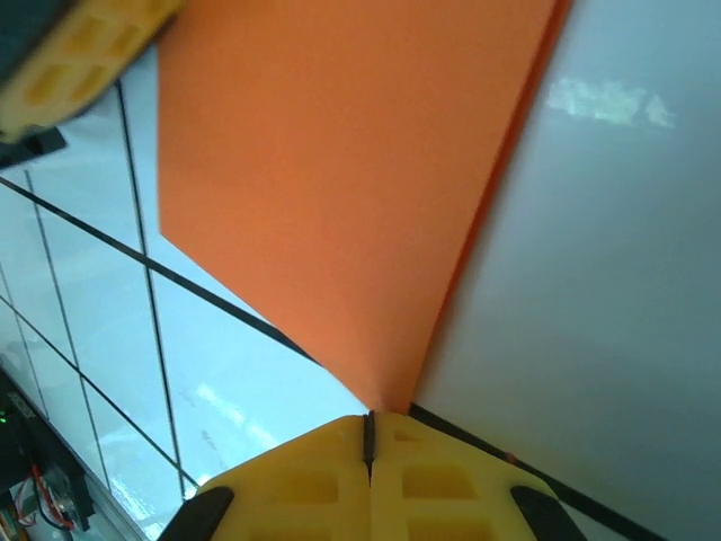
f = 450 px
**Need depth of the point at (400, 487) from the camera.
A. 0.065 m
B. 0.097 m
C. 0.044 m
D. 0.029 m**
A. 0.065 m

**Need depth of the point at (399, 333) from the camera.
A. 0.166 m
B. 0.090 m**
B. 0.090 m

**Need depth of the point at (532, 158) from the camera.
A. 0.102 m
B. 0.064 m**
B. 0.064 m

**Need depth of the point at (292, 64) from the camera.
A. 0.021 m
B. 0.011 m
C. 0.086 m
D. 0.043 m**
C. 0.086 m

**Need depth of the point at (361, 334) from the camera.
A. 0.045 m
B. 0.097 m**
B. 0.097 m

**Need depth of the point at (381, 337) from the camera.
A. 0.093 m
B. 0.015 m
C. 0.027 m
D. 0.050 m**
A. 0.093 m

